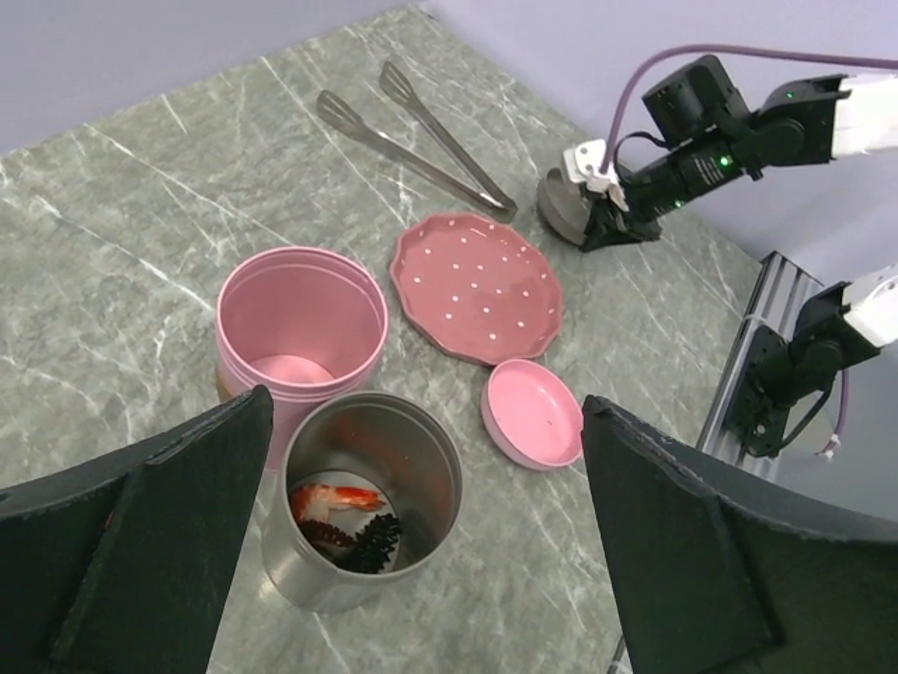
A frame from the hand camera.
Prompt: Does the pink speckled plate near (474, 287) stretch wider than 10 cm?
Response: yes

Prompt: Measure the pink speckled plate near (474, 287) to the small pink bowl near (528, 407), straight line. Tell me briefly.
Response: Close to 14.5 cm.

